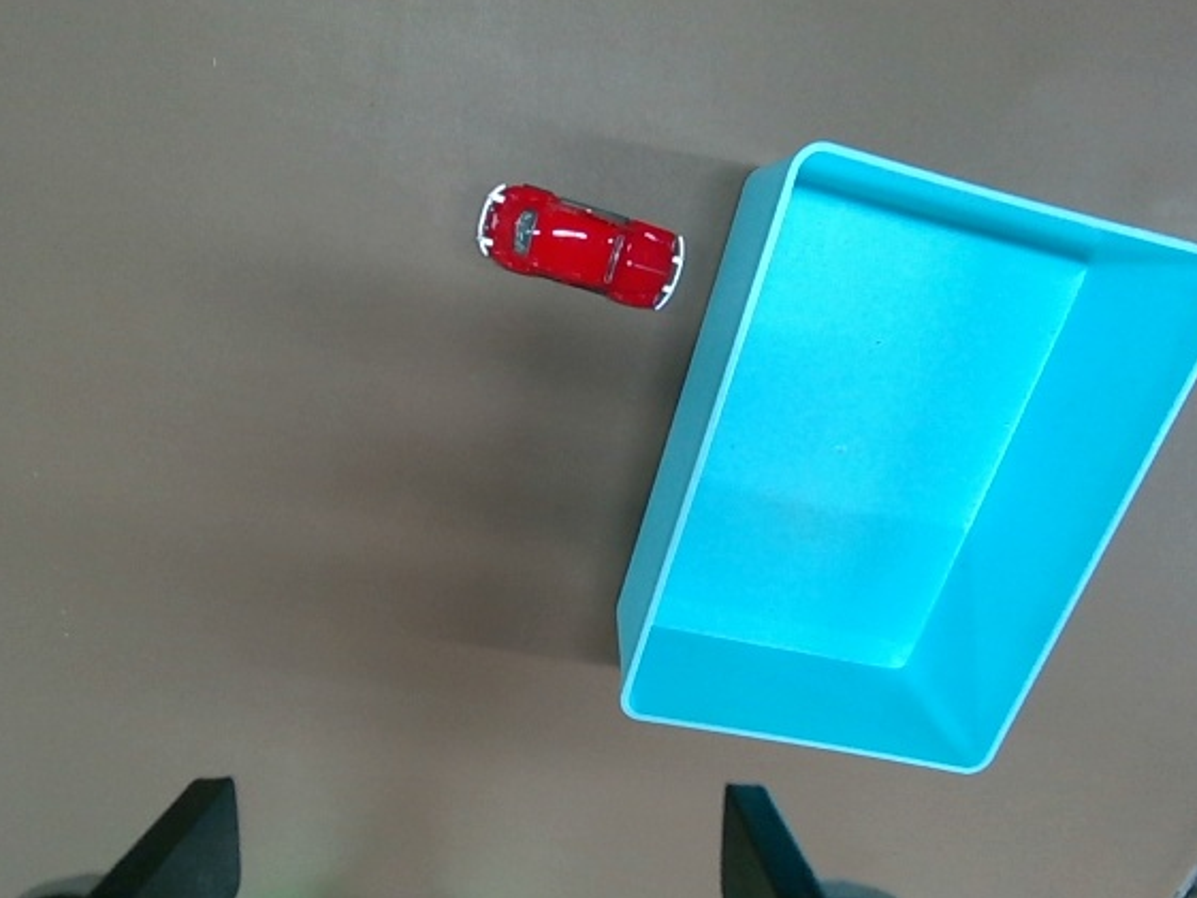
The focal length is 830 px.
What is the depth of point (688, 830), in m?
0.650
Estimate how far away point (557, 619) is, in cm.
57.1
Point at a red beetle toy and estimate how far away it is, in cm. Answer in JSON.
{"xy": [581, 244], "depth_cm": 44.6}
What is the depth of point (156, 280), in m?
0.473
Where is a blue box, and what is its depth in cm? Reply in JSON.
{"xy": [922, 461], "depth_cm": 53.8}
